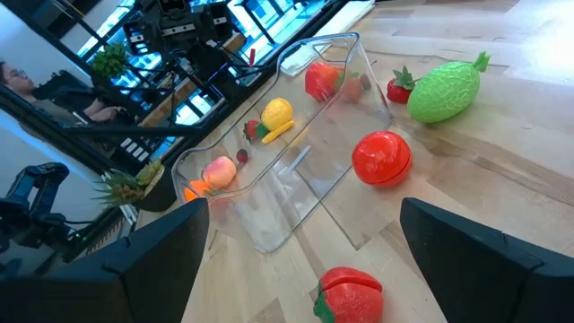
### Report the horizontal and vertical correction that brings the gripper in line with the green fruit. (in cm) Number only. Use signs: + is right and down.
[13.3, -2.2]

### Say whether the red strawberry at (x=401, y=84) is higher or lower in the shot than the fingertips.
higher

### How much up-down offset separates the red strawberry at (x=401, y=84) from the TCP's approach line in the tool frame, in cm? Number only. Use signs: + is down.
-1.9

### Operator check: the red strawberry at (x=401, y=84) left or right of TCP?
right

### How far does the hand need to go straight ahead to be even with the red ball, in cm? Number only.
15.2

